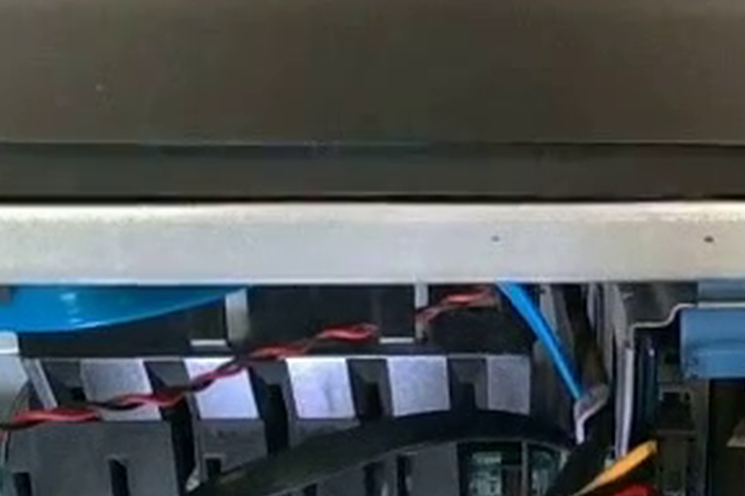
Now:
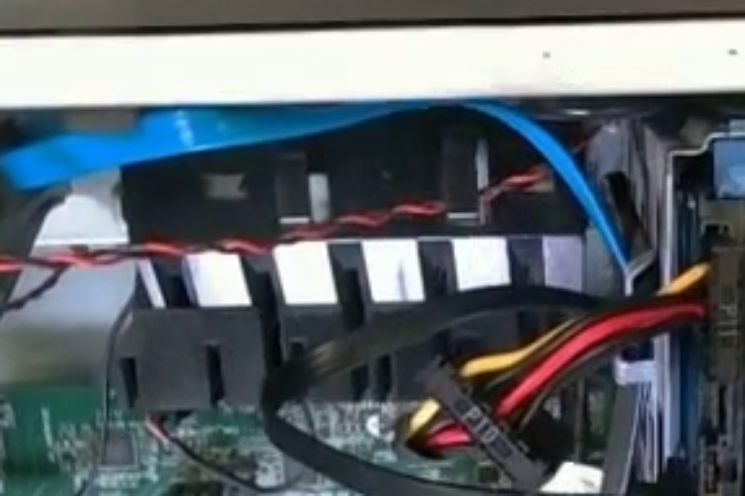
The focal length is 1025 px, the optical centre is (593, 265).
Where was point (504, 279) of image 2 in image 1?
[444, 400]
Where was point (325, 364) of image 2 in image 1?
[243, 492]
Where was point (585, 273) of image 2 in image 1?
[533, 392]
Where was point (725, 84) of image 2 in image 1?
[698, 273]
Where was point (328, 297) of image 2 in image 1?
[248, 412]
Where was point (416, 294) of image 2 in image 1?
[346, 411]
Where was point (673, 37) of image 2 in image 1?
[641, 222]
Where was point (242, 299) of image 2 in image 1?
[151, 413]
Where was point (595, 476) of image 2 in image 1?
out of view
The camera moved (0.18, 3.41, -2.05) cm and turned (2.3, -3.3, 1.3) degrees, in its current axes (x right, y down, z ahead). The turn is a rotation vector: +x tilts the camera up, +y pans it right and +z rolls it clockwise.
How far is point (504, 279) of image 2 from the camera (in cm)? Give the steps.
Match in image 1: (444, 400)
Lens distortion: small
Without the rotation = (444, 400) rotated by (-2.3, 3.3, -1.3) degrees = (507, 444)
Parallax in y = 444 - 279 = 165 px
Pixels from centre = 444 - 265 = 179 px
Depth = (focal length * move down - pixels from centre * move ahead) / parallax = (1025 * 3.41 - 179 * (-2.05)) / 165 = (3495.25 - (-366.95)) / 165 = 3862.2 / 165 = 23.4 cm
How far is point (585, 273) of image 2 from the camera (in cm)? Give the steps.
Match in image 1: (533, 392)
Lens distortion: small
Without the rotation = (533, 392) rotated by (-2.3, 3.3, -1.3) degrees = (595, 434)
Parallax in y = 434 - 273 = 161 px
Pixels from centre = 434 - 265 = 169 px
Depth = (focal length * move down - pixels from centre * move ahead) / parallax = (1025 * 3.41 - 169 * (-2.05)) / 161 = (3495.25 - (-346.45)) / 161 = 3841.7 / 161 = 23.9 cm
